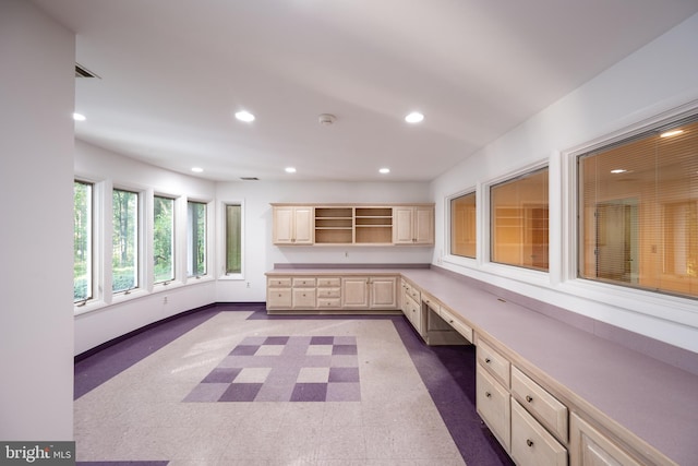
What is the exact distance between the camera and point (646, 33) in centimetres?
133

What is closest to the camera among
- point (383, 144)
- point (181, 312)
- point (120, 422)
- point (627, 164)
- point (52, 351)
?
point (52, 351)

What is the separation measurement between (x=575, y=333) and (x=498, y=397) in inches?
25.8

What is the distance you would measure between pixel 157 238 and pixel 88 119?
7.64 ft

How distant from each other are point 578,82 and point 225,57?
224cm

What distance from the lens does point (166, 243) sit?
457 cm

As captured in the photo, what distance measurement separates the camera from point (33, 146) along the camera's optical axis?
1191 mm

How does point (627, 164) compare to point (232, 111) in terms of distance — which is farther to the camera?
point (232, 111)

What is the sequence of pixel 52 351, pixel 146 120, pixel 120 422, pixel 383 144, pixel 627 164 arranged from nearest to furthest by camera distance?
pixel 52 351 → pixel 627 164 → pixel 120 422 → pixel 146 120 → pixel 383 144

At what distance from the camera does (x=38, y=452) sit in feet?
4.18

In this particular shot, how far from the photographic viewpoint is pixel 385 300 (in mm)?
4801

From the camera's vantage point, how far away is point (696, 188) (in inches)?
51.7

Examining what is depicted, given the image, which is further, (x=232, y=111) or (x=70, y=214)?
(x=232, y=111)

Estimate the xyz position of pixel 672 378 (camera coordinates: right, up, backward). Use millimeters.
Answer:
(1461, -655, -1208)

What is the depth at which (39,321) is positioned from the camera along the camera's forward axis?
4.01 feet

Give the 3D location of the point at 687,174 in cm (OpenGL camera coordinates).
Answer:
(171, 30, -135)

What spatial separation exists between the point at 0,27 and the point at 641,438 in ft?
9.23

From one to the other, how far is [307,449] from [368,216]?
3.84 metres

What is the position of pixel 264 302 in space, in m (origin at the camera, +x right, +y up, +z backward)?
(-1.73, -1.43, -5.48)

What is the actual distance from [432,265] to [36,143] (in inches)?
199

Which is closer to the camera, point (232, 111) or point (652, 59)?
point (652, 59)

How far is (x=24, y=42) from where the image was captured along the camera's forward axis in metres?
1.16

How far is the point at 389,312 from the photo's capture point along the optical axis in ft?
16.1
